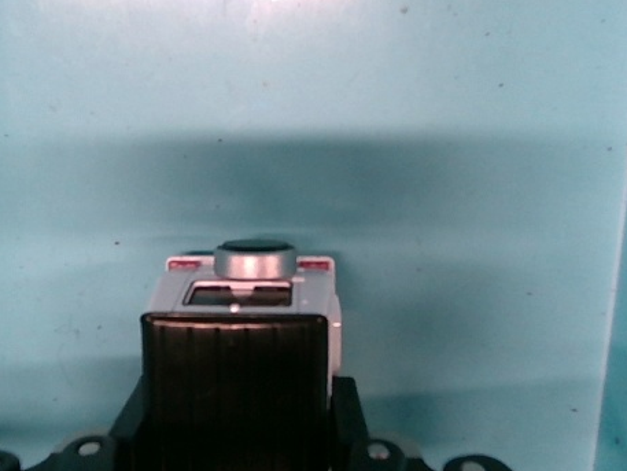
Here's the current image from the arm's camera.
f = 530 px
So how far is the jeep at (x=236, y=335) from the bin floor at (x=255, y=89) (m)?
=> 0.074m or so.
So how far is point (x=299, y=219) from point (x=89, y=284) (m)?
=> 0.070m or so.
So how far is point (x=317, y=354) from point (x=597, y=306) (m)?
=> 0.111m or so.
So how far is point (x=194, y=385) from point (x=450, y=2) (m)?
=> 0.125m or so.
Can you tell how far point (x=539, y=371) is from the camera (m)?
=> I'd estimate 0.188m.
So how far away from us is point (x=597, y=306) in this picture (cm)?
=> Roughly 18.2cm from the viewpoint.
